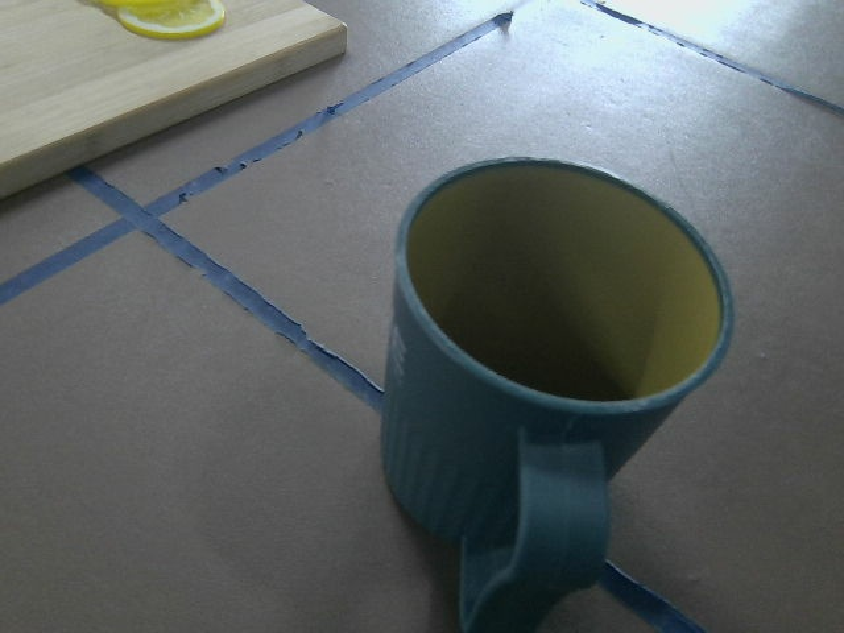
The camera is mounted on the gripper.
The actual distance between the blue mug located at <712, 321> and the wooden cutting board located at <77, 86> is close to 312 millimetres.
